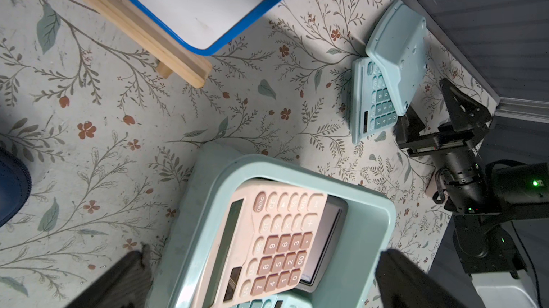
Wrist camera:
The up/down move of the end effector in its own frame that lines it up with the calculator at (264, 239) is 0.11 metres down.
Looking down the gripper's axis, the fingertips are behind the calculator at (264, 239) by 0.10 metres.
